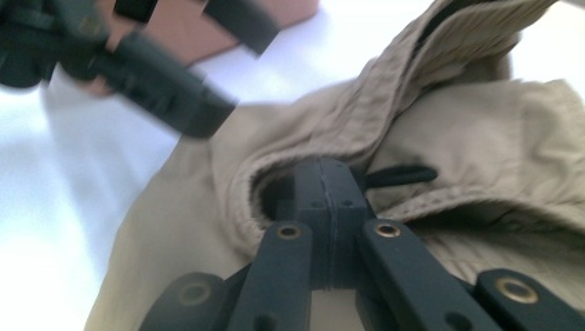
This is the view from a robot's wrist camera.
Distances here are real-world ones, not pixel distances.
Going straight from pixel (18, 312) to pixel (79, 76) covers 14.6 cm.
In camera coordinates, pixel (489, 112) has a depth of 16.5 cm.
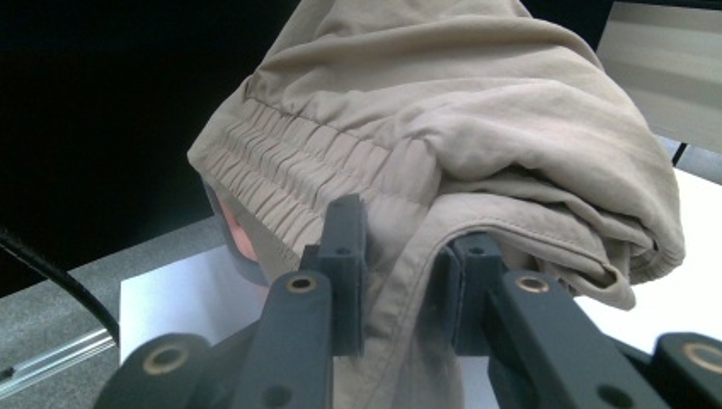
Going straight from pixel (455, 154) to pixel (411, 72) covers 9.8 cm.
In camera coordinates, pixel (303, 53) has a depth of 21.4 cm.
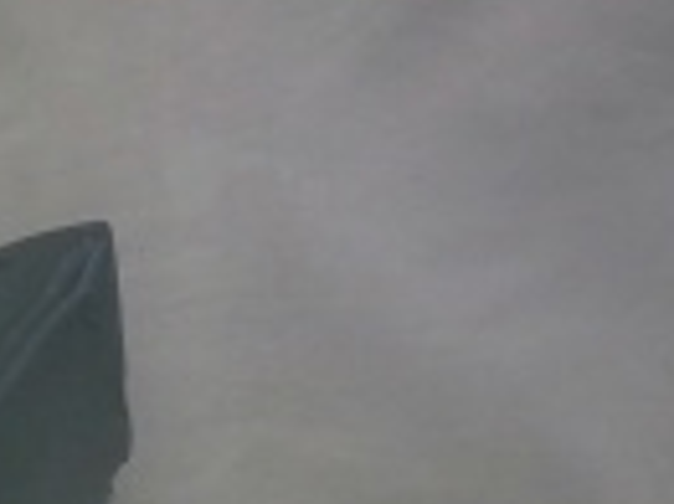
Going straight from pixel (249, 33) to pixel (645, 69) covers 6.1 cm.
In camera coordinates, pixel (249, 33) has a depth of 17.6 cm.
